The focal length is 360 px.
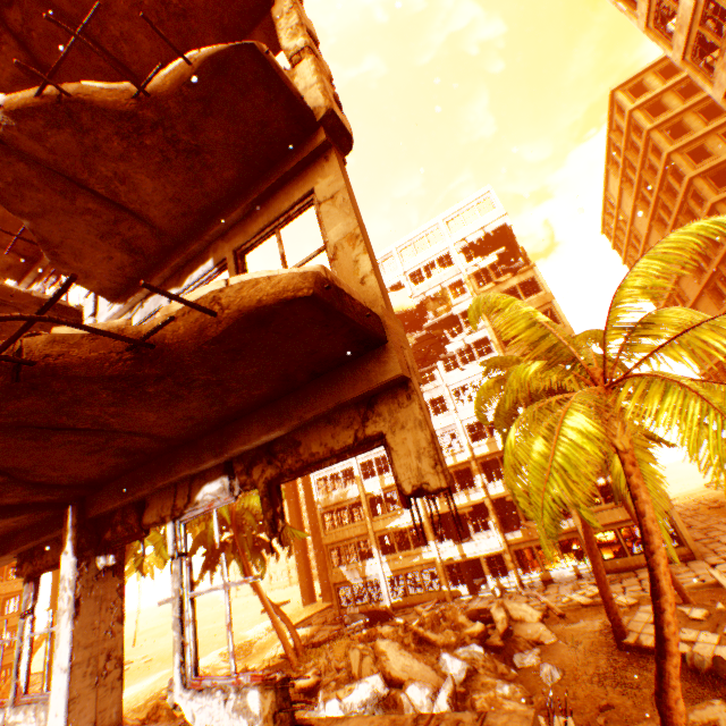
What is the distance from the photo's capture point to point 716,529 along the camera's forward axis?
24.9m

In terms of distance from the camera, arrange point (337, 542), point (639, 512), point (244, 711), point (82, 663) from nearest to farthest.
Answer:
point (244, 711) < point (82, 663) < point (639, 512) < point (337, 542)

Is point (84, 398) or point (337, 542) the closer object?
point (84, 398)

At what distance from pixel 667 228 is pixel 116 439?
48.0 metres

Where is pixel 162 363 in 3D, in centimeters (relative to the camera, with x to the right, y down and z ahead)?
(-135, 0, 244)

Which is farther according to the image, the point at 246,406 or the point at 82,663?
the point at 82,663

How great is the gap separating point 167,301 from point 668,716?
31.6 feet

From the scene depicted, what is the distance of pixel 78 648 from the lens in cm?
421

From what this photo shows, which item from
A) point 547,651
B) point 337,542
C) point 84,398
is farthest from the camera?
point 337,542

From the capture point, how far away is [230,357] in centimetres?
258

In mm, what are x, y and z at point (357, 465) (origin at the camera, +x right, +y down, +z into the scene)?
(-454, 9121, 32250)

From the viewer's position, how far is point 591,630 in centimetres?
1434

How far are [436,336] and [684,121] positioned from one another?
27.3m

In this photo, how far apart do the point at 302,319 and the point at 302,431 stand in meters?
1.47

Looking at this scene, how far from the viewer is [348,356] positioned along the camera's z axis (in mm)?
3107

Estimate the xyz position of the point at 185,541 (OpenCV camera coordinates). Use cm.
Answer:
(-200, 202, 410)

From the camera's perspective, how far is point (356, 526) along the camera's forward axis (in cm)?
3088

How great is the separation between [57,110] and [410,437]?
14.7 ft

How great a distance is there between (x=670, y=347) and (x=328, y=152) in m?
5.82

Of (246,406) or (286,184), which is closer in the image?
(246,406)

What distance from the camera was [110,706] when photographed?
423 cm

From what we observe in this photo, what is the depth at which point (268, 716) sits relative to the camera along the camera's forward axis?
2.96 meters

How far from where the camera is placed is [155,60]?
5.73 m
